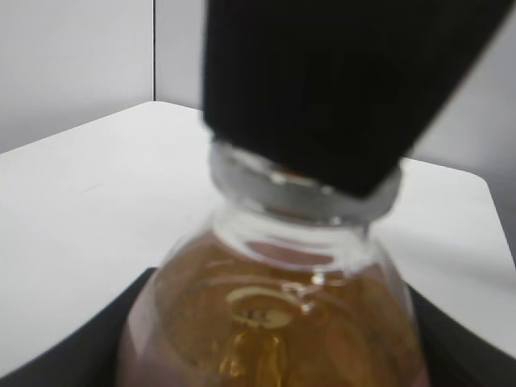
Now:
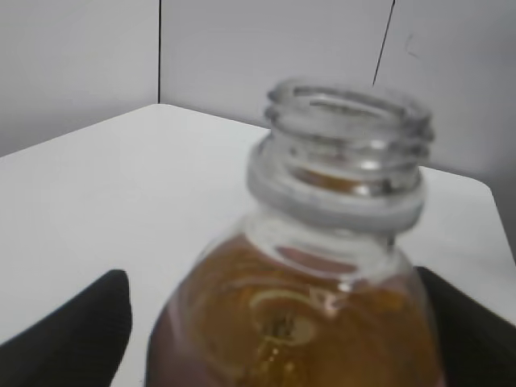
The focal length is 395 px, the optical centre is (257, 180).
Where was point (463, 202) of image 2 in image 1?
[459, 197]
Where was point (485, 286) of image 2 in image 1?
[481, 282]
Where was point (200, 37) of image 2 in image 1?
[194, 34]
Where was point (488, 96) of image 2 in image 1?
[485, 90]
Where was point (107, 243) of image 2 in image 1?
[99, 242]
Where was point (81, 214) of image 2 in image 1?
[73, 214]
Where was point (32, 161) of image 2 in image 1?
[25, 161]
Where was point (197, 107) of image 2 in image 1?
[192, 105]
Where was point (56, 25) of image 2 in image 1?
[48, 23]
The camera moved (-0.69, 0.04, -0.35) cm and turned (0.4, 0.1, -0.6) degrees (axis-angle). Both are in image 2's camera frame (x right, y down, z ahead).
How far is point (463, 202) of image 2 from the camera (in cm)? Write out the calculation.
Same point in image 1: (459, 197)
Lens distortion: small
Corrected for the turn = (459, 197) rotated by (-0.4, -0.1, 0.6) degrees = (458, 202)
Disparity in x = 458 − 463 = -5 px, too small to triangulate
Estimated depth ≈ 49.8 cm
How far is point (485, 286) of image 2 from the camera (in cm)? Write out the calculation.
Same point in image 1: (481, 282)
Lens distortion: small
Corrected for the turn = (481, 282) rotated by (-0.4, -0.1, 0.6) degrees = (479, 287)
Disparity in x = 479 − 485 = -6 px, too small to triangulate
Estimated depth ≈ 35.3 cm
